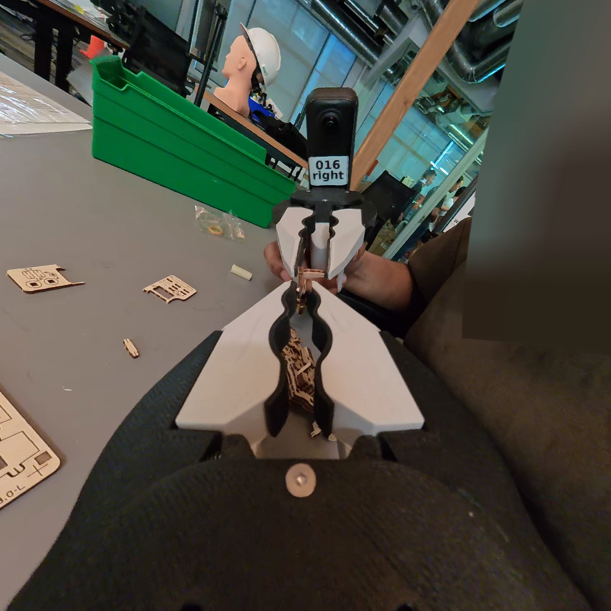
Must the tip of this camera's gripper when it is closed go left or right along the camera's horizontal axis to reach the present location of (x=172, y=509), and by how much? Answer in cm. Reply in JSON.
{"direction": "left", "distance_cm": 2.4}

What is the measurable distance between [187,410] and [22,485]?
3.97 inches

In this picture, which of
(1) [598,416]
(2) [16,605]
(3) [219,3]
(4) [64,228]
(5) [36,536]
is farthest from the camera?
(3) [219,3]

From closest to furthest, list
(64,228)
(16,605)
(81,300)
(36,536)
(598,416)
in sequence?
1. (16,605)
2. (36,536)
3. (598,416)
4. (81,300)
5. (64,228)

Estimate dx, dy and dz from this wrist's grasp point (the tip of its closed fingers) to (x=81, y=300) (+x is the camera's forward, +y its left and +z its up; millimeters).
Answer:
(28, 157, -11)

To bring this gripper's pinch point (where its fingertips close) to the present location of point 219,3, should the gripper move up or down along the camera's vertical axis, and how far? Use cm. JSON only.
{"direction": "up", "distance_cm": 101.2}

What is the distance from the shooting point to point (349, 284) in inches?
15.31

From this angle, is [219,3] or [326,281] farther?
[219,3]

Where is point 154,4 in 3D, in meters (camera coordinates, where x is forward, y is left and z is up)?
(3.835, 2.259, 4.506)

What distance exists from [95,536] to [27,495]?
0.332 ft

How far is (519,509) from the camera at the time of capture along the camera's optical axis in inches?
2.03

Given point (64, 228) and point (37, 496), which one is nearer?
point (37, 496)

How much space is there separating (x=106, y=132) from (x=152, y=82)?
0.663ft

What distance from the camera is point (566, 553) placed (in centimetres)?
14.0

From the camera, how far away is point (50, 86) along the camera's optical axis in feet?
1.462

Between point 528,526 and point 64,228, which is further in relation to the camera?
point 64,228

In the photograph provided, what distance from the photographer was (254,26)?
4.699 m

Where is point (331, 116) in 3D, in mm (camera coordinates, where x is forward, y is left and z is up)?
(222, -23, 163)

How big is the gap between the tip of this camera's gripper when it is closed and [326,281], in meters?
0.122

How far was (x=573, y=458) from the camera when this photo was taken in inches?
5.87

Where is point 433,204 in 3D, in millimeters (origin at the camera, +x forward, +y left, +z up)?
(3487, -1746, 1370)

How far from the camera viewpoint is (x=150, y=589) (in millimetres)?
38

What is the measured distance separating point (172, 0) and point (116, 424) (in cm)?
625.8

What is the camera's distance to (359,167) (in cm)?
249.6

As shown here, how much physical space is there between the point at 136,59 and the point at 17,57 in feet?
3.948

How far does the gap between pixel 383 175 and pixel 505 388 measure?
2.500 metres

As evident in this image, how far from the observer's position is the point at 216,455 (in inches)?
2.37
